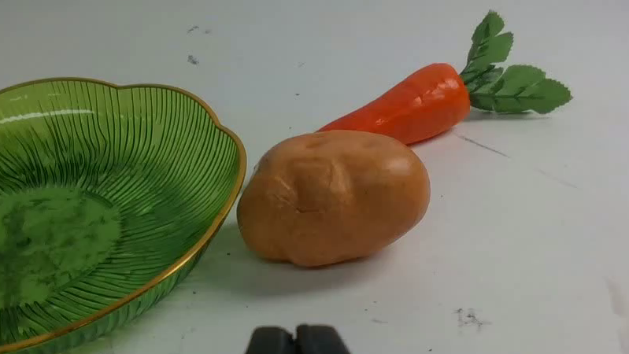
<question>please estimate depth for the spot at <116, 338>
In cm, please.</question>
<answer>It's about 32.1 centimeters away.</answer>
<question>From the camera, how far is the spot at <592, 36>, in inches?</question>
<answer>The depth is 23.4 inches.</answer>
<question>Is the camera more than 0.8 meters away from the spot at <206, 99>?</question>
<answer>nope</answer>
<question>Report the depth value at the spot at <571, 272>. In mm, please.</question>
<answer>Depth: 352 millimeters.</answer>
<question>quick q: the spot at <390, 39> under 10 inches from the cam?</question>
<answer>nope</answer>
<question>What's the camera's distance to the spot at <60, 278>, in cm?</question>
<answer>That's 35.5 centimeters.</answer>
